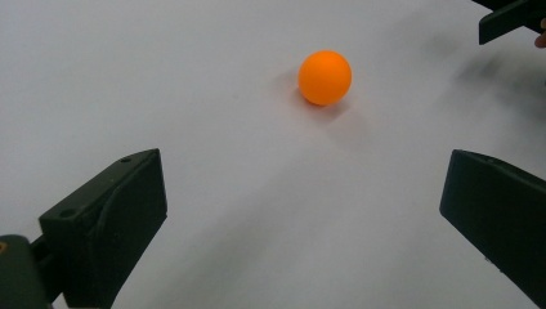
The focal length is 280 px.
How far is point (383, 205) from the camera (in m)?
0.18
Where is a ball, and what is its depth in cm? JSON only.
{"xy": [325, 77], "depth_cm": 19.7}
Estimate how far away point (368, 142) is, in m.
0.21
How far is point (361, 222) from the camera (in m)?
0.17
